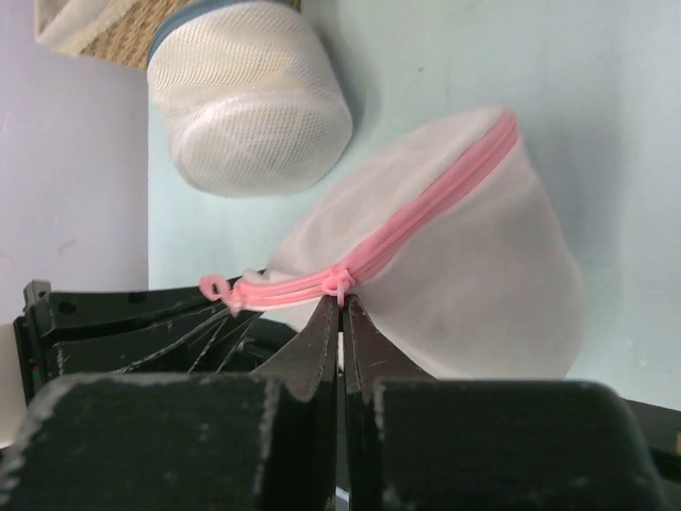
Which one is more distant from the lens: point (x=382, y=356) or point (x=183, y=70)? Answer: point (x=183, y=70)
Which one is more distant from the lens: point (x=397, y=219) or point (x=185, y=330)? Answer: point (x=185, y=330)
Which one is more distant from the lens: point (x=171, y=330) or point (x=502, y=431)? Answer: point (x=171, y=330)
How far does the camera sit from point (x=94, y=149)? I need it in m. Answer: 0.721
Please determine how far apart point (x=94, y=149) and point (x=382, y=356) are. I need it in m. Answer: 0.802
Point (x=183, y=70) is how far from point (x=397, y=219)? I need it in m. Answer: 0.308
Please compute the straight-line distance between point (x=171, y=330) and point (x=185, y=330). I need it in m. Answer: 0.007
